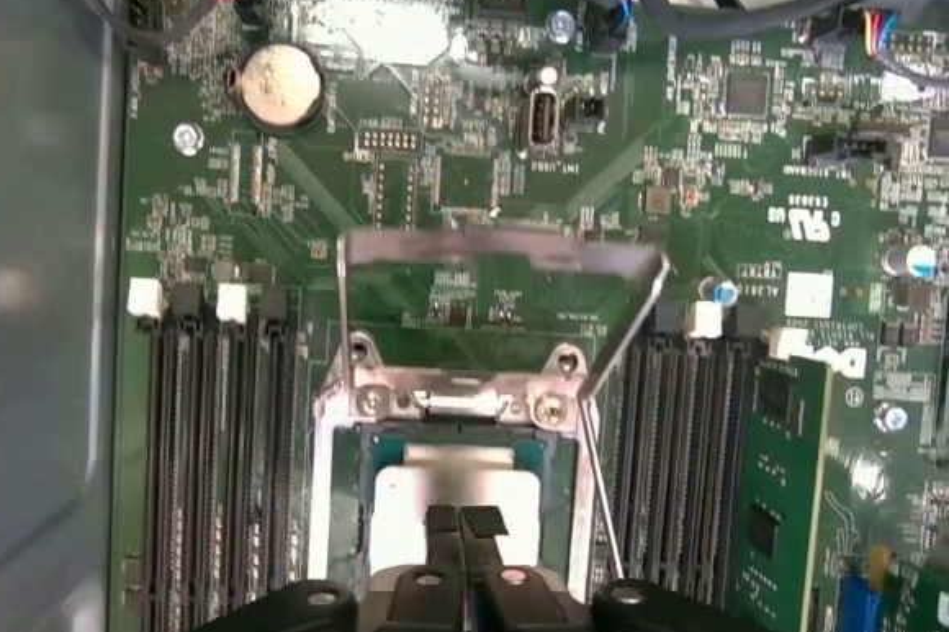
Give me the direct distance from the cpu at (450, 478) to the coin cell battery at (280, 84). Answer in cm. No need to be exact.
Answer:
11cm
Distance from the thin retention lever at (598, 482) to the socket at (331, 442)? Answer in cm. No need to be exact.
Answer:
7cm
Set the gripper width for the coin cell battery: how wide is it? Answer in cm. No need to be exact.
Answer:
2cm
